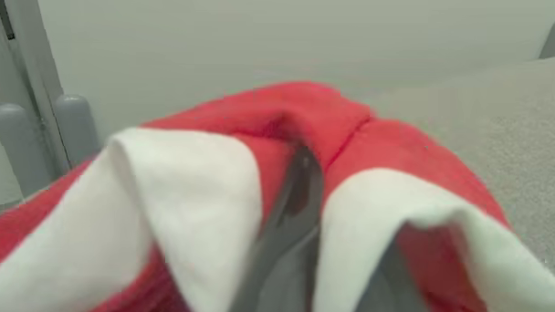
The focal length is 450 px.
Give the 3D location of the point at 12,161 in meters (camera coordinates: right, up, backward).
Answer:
(-0.346, -0.006, -0.610)

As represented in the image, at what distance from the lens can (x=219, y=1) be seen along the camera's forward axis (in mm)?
582

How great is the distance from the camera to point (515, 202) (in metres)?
0.288

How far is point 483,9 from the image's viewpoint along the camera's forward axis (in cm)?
76.2

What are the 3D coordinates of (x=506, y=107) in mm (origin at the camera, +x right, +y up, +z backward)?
(198, 42, -372)

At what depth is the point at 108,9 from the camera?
54.0 cm

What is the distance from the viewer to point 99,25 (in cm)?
54.7

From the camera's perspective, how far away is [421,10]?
2.342 feet

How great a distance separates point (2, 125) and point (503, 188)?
57.0 cm

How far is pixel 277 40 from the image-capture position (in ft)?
2.138

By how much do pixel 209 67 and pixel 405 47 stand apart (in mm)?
345

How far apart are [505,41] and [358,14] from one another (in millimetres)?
366

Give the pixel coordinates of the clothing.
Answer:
(184, 206)

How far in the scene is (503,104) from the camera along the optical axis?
14.80 inches

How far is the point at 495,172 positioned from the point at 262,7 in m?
0.409
